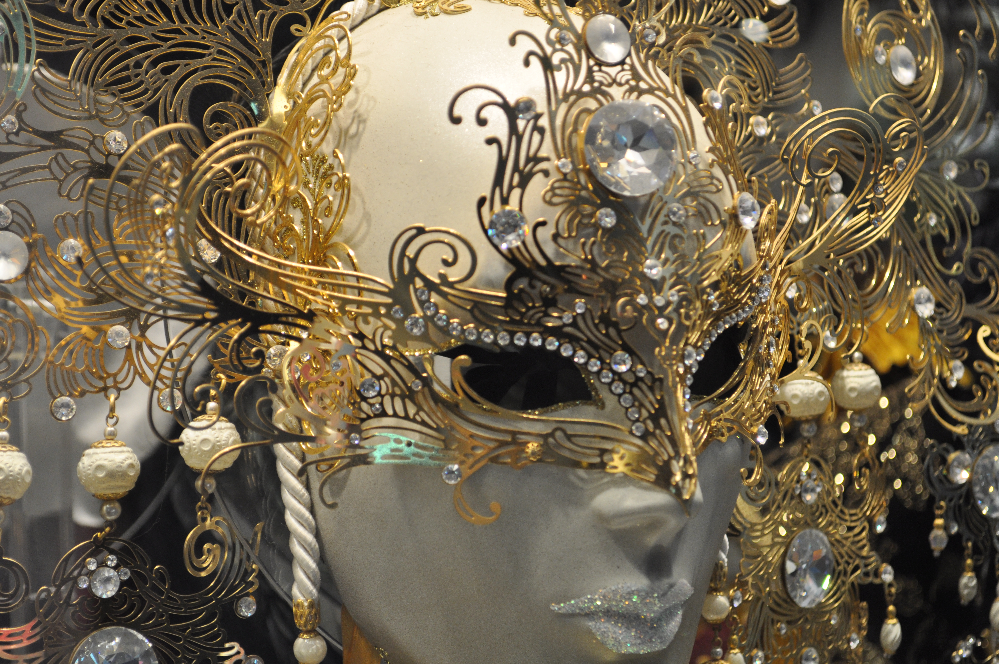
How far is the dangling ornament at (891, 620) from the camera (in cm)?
82.5
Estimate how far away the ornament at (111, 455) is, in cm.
72.2
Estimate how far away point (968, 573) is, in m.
0.856
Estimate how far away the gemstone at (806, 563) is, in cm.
86.0
